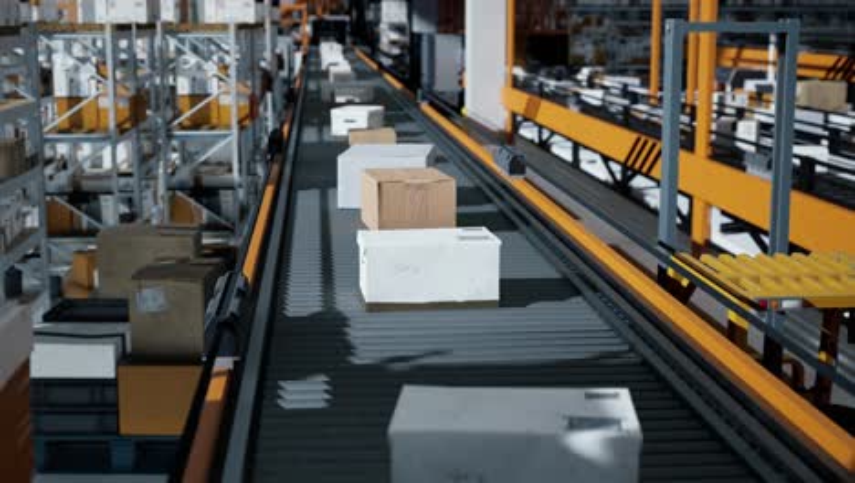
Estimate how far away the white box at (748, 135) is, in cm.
1328.1
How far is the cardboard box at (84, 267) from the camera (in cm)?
1088.3
